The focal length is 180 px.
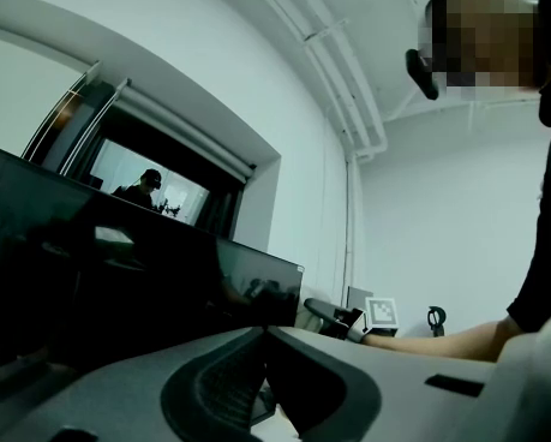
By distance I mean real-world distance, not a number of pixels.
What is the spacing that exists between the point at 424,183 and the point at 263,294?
2.131m

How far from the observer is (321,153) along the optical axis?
1339mm

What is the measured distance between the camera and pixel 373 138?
1.881 meters

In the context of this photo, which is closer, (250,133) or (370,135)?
(250,133)

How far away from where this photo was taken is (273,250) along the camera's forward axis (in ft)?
2.371

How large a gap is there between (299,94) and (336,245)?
119.0 cm

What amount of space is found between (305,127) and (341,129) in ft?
2.851

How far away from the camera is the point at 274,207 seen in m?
0.770

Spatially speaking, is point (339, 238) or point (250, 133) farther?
point (339, 238)

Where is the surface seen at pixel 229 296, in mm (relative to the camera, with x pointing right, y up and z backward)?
(-68, -112, -250)

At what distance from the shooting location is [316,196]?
1.151 meters

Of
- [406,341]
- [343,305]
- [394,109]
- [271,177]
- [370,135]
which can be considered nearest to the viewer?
[406,341]

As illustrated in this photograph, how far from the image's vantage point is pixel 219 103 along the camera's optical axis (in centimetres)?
61.7

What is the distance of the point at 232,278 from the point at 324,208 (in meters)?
1.079

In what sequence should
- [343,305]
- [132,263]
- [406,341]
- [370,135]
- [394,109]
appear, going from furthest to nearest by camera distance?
1. [370,135]
2. [394,109]
3. [343,305]
4. [406,341]
5. [132,263]

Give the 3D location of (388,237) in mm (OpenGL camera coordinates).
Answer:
(1136, -142, -1665)

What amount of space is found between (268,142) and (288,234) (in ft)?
1.424

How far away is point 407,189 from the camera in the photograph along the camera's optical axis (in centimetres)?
170.7

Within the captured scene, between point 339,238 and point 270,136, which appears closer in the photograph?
point 270,136

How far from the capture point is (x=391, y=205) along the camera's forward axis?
1.751 m

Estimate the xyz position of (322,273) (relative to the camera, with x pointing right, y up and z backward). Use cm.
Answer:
(30.2, -33.0, -110.6)

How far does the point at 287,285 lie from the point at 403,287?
1.638m

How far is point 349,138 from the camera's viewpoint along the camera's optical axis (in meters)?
1.838
